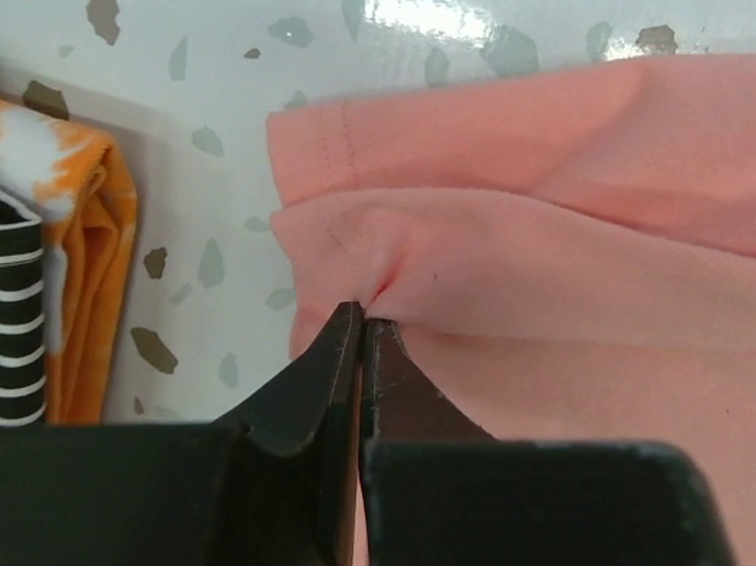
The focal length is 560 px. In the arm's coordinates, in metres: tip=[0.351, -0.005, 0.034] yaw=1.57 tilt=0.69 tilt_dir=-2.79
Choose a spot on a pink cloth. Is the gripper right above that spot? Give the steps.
Pink cloth: pixel (604, 249)
Where the gripper would land: (391, 290)
Error right in the picture: about 0.059 m
Error up in the picture: about 0.020 m
Picture right, in the arm's axes = (cos(yaw), sin(yaw)) = (cos(1.57), sin(1.57)) = (0.001, 1.000)
Picture up, in the arm's axes = (-sin(yaw), cos(yaw)) = (-1.000, 0.001)
Move = error right * picture right + error up * picture up = 0.059 * (0.001, 1.000) + 0.020 * (-1.000, 0.001) = (-0.020, 0.059) m
Goal = tip + move = (0.351, -0.005) + (-0.020, 0.059) = (0.331, 0.054) m
Distance to move = sqrt((-0.020)^2 + 0.059^2) = 0.062 m
Lined up (within 0.02 m)? 0.062 >= 0.02, so no
